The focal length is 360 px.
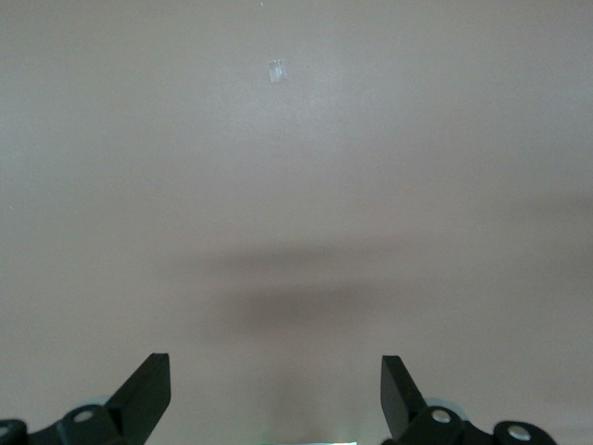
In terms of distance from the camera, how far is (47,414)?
65.7 centimetres

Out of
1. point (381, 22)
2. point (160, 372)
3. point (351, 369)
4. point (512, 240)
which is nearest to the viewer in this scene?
point (160, 372)

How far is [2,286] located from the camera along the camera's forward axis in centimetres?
60.8

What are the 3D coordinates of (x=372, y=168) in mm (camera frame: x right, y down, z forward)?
(115, -91, 562)

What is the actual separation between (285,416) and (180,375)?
0.206m

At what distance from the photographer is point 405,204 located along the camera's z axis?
1.879 feet

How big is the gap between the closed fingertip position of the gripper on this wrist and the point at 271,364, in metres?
0.503

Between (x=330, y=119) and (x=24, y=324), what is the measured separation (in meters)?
0.630

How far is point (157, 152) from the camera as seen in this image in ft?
1.838

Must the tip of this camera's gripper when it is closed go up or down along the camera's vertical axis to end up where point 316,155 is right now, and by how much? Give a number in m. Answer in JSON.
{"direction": "up", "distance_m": 0.173}

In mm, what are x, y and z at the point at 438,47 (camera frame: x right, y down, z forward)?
(205, -263, 525)

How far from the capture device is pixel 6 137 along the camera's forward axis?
0.558m

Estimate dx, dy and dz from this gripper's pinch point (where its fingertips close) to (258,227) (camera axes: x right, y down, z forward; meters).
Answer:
(-0.057, -0.060, 0.419)

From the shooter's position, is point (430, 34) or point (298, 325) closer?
point (430, 34)

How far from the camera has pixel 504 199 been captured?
56.9 centimetres

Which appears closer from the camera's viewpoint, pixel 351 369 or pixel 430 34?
pixel 430 34

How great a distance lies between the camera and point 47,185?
572mm

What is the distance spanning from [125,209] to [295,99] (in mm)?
323

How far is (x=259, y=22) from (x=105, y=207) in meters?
0.374

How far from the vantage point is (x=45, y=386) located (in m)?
0.645

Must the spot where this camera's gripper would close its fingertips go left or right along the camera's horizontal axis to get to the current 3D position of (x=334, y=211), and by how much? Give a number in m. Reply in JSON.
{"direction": "right", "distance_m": 0.067}

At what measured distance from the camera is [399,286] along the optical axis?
0.600 m

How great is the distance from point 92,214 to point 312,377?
1.526 ft

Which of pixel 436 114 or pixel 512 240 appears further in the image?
pixel 512 240

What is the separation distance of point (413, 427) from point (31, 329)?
0.734 m

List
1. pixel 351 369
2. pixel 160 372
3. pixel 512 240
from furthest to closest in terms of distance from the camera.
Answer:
pixel 351 369 → pixel 512 240 → pixel 160 372

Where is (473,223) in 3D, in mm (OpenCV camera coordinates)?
(280, -4, 578)
